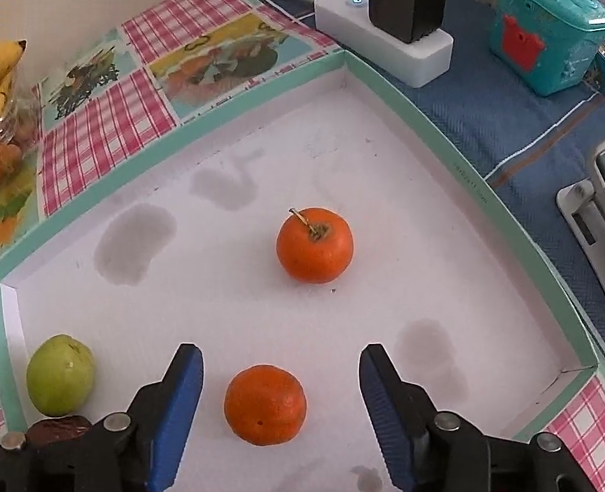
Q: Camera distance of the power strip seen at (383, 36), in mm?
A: Roughly 223 millimetres from the viewpoint.
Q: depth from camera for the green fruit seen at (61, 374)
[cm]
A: It's 14.6 centimetres away.
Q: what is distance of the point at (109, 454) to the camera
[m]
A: Estimated at 0.058 metres.
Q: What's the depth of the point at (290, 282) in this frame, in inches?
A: Roughly 7.2 inches from the viewpoint.
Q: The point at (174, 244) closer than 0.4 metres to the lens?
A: Yes.
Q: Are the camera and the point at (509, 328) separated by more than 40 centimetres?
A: No.
